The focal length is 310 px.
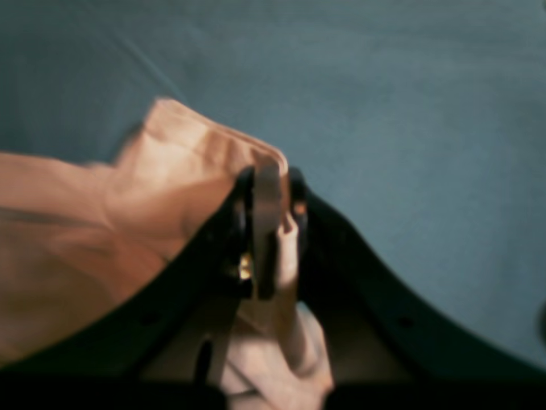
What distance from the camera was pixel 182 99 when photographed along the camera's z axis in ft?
0.69

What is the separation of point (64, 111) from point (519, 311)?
330 mm

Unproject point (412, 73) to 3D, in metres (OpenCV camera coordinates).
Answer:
(0.083, -0.078, 0.183)

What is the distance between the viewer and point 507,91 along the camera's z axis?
0.17 metres

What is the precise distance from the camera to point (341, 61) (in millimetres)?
189

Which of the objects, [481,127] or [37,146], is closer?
[481,127]

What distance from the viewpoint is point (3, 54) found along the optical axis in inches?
9.15

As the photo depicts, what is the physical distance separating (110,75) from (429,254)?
0.24 metres

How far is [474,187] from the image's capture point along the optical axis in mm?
182

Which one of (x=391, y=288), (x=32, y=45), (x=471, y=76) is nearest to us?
(x=391, y=288)

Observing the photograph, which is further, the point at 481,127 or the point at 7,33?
the point at 7,33

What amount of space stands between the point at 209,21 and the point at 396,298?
0.677ft

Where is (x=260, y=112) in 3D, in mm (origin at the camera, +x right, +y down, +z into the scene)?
(-8, -59, 201)

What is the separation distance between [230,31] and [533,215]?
0.21 metres

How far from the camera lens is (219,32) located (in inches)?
7.90

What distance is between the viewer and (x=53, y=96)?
227 millimetres

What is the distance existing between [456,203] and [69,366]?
0.652ft

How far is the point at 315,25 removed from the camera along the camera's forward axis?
0.19 metres

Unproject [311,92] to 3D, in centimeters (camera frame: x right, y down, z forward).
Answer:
(2.4, -7.0, 19.4)

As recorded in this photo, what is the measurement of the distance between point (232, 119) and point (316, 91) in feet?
0.19

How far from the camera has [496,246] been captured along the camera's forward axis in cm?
18.3

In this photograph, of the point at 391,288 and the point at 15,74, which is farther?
the point at 15,74

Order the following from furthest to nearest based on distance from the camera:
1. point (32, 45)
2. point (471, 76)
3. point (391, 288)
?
point (32, 45) > point (471, 76) > point (391, 288)
